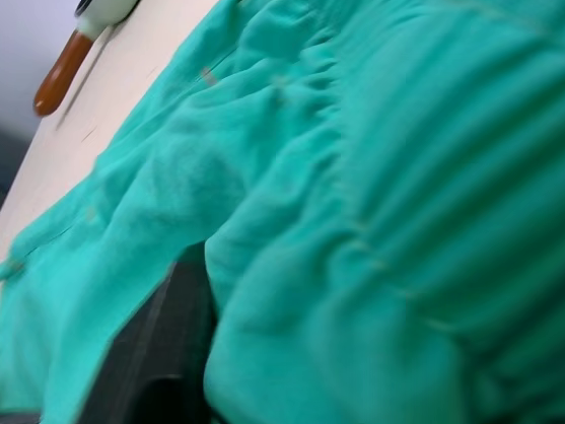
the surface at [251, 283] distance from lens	64 millimeters
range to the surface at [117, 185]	153 millimeters
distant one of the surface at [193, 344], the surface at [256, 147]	the surface at [256, 147]
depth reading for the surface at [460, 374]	59 millimeters
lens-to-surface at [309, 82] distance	92 millimeters
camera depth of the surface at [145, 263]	105 millimeters
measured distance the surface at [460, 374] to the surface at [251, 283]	34 millimeters
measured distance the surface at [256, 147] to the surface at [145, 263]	45 millimeters
